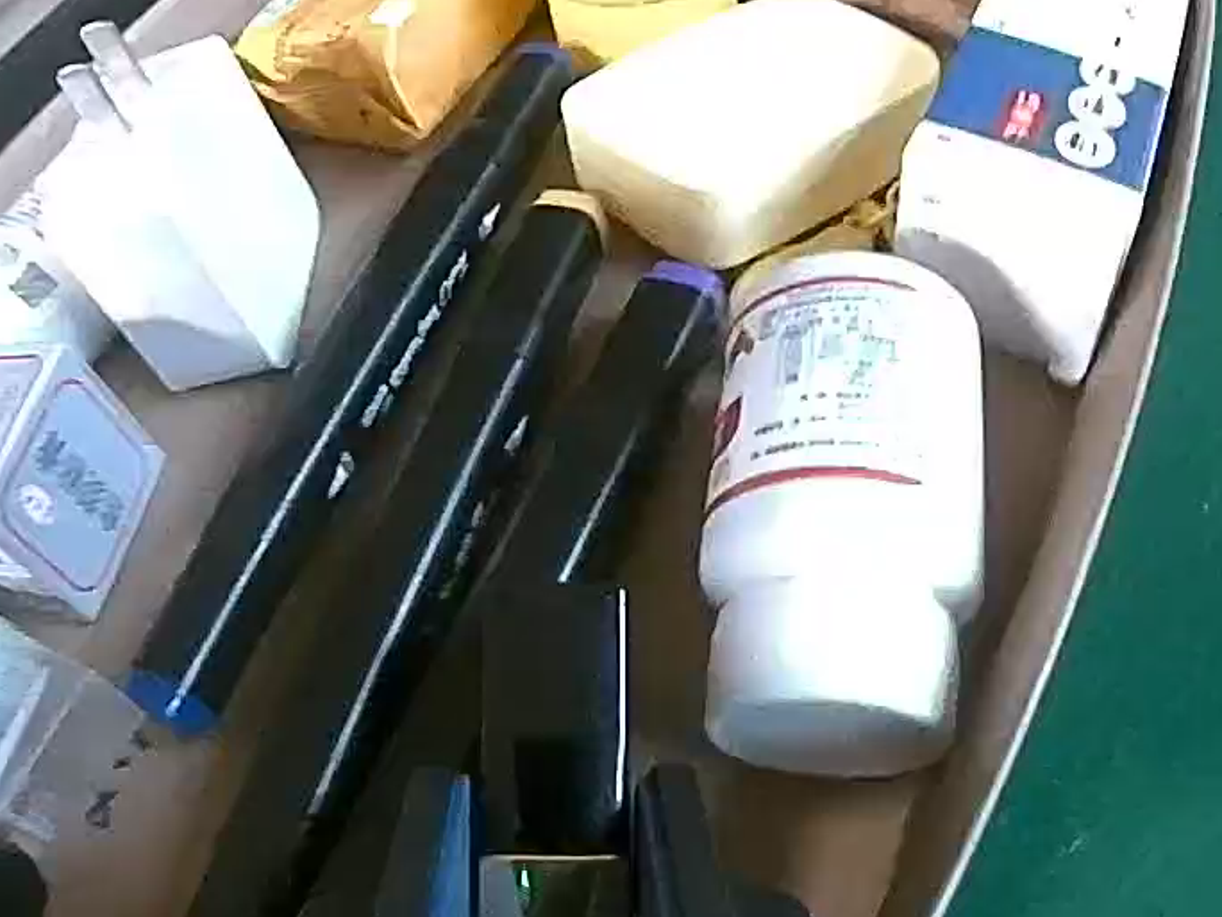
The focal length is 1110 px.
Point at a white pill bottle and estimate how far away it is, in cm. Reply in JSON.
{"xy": [844, 528], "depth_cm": 11.3}
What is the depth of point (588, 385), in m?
0.149
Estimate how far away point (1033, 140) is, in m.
0.130
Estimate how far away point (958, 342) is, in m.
0.124
